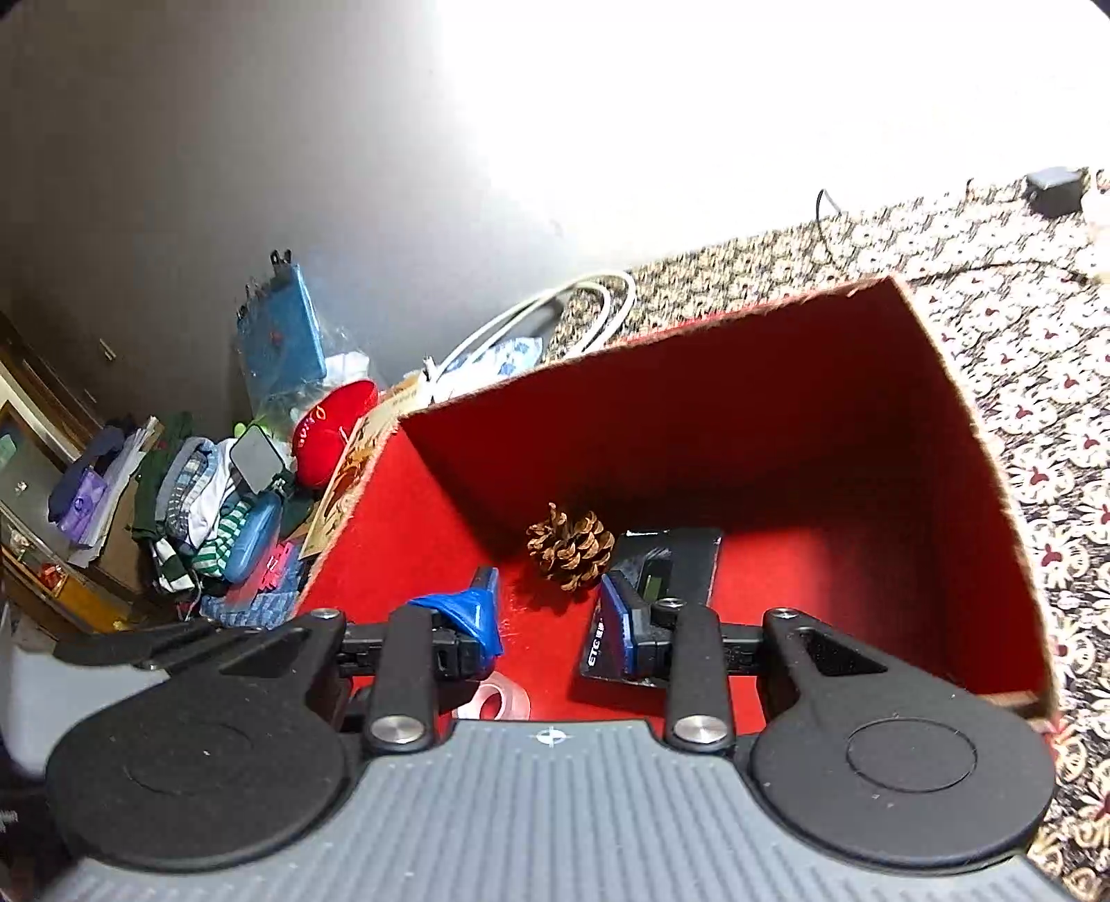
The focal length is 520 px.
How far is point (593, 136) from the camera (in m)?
0.480
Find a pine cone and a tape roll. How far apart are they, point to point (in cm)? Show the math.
Pine cone: at (569, 545), depth ≈ 28.8 cm
Tape roll: at (493, 701), depth ≈ 27.7 cm
Offset across the image ≈ 10.3 cm
Depth offset = 28.8 - 27.7 = 1.1 cm
Total distance = √(offset across the image² + depth offset²) = √(10.3² + 1.1²) = 10.4 cm
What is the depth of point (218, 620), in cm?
58.1
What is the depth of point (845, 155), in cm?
40.4
